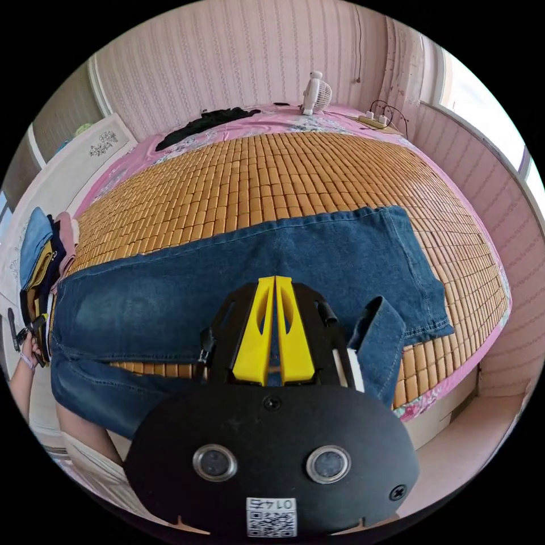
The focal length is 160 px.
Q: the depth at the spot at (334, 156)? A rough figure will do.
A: 40 cm
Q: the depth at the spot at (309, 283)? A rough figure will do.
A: 22 cm
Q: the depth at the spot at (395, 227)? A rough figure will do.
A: 25 cm
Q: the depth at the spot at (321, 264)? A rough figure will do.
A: 23 cm
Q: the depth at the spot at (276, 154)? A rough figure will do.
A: 41 cm
